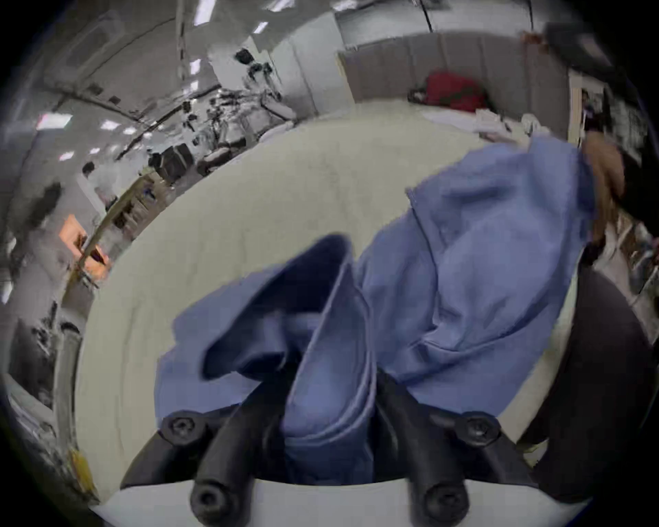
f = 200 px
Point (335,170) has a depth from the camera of 331 mm.
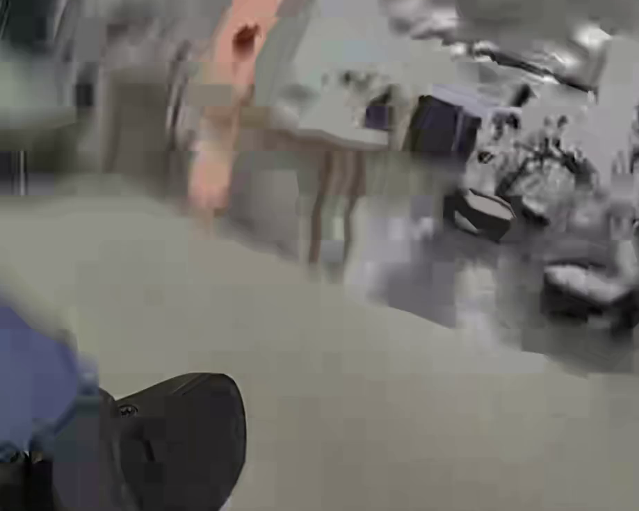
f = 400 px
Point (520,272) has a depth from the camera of 2759 mm.
